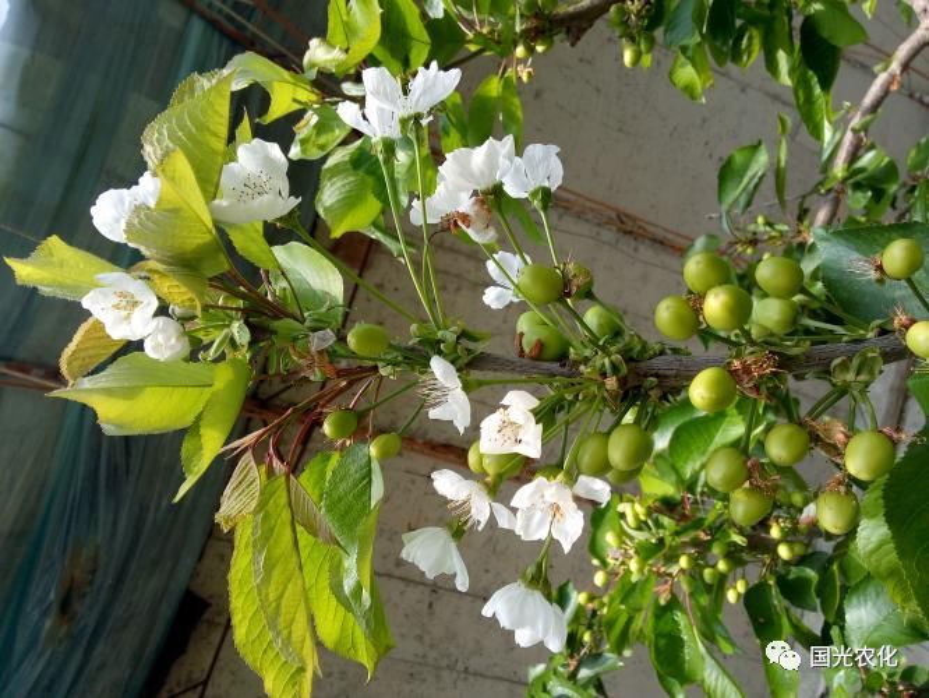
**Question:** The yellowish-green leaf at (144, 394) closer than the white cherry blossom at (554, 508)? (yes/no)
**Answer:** yes

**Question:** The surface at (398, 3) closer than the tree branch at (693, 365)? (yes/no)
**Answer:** no

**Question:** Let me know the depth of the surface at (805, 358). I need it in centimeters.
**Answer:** around 27.8 cm

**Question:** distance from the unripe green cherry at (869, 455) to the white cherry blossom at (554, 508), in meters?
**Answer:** around 0.086 m

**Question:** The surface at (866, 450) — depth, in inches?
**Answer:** around 10.6 in

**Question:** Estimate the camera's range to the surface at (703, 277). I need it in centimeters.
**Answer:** around 28.9 cm

